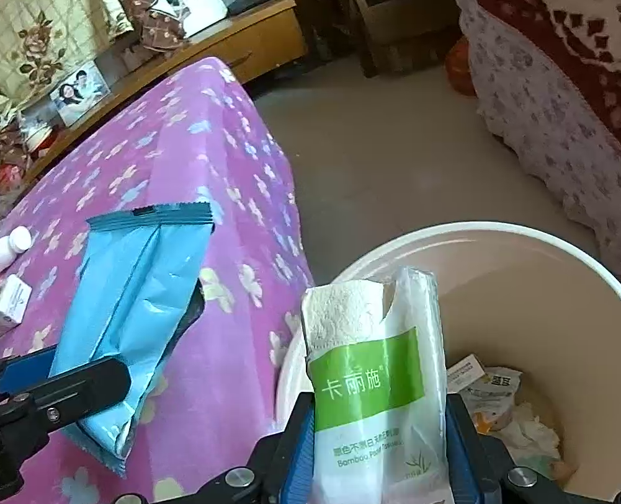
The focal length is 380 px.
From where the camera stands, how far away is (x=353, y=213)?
89.7 cm

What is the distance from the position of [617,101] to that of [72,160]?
94.3 centimetres

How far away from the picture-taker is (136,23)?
1175 mm

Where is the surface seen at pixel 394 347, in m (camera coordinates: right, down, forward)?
(0.025, 0.029, 0.112)

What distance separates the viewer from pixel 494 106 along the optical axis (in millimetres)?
764

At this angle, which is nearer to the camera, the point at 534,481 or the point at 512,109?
the point at 534,481

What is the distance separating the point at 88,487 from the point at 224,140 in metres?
0.405

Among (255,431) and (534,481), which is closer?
(534,481)

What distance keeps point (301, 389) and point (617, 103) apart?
47.5 centimetres

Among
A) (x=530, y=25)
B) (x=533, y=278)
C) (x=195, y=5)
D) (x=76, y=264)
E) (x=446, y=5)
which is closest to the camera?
(x=533, y=278)

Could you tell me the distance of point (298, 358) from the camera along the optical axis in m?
0.269

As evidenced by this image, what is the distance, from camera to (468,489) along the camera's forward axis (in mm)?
67

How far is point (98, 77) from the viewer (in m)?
1.360

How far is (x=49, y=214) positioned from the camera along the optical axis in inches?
20.54

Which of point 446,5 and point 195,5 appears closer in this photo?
point 446,5

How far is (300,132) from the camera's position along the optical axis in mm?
1259

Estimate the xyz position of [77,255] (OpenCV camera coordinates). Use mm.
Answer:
(-250, -6, 355)

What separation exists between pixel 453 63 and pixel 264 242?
0.980m

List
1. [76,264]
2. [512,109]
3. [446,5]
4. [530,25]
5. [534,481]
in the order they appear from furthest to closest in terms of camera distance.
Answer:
[446,5], [512,109], [530,25], [76,264], [534,481]

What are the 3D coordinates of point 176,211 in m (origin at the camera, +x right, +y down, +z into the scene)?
(-0.060, -0.019, 0.164)

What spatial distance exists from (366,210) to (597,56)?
612 millimetres

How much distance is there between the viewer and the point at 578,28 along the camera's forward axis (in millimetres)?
358

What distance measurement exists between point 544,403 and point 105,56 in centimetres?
190.6
